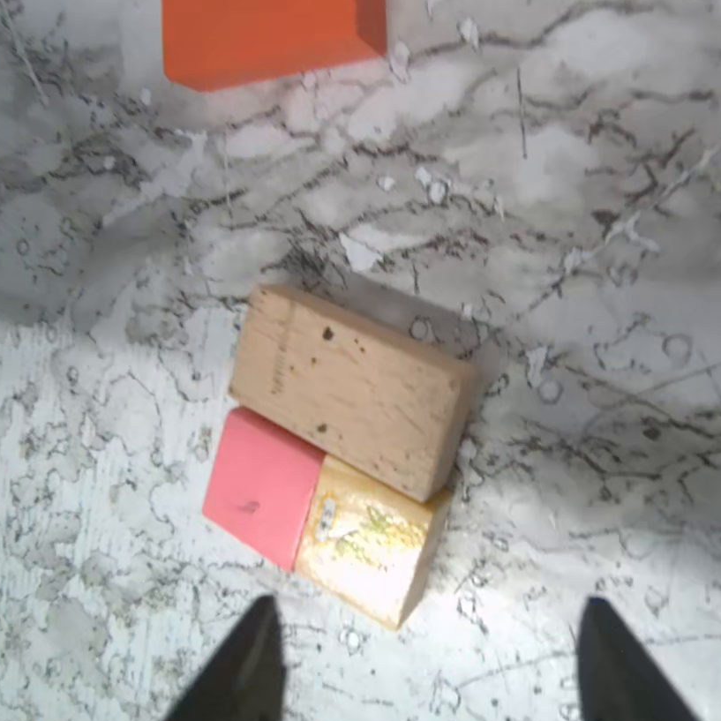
[request] In the real world, how wide is the corn cube?
[reply] 3.2 cm
[request] How far off is the corn cube from whoever took this picture?
[reply] 13.8 cm
